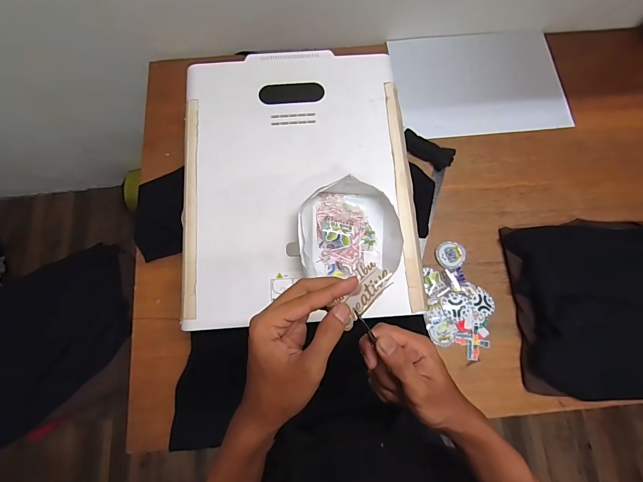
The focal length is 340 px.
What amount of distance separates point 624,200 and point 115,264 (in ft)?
4.057

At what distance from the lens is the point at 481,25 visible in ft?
2.946

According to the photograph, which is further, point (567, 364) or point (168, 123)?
point (168, 123)

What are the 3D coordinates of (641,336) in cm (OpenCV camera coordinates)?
(64.9, 19.4, 69.9)

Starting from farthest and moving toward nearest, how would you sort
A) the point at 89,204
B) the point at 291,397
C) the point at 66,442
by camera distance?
the point at 89,204 → the point at 66,442 → the point at 291,397

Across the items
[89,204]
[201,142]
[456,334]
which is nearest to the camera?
[201,142]

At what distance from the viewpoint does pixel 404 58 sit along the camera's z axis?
91.0 centimetres

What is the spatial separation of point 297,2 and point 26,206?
5.368 feet

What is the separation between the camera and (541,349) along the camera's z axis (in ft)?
2.184

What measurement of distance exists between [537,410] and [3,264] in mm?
2088

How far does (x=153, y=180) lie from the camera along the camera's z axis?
765 millimetres

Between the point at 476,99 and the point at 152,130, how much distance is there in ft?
2.747

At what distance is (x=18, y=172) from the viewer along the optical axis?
1.584 metres

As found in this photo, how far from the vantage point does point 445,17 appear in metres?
0.914

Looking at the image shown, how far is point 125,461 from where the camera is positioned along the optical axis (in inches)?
52.95

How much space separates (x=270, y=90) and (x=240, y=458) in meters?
0.588

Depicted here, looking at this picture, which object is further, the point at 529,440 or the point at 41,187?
the point at 41,187

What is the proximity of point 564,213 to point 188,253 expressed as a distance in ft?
2.614

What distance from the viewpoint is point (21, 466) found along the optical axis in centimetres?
131.2

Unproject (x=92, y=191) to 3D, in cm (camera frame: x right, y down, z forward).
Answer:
(-110.3, -23.7, 160.0)

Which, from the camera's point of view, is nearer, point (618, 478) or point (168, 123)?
point (168, 123)

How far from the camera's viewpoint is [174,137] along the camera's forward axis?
805 mm

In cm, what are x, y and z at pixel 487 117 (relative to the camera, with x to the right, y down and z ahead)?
(44.9, -33.5, 92.2)
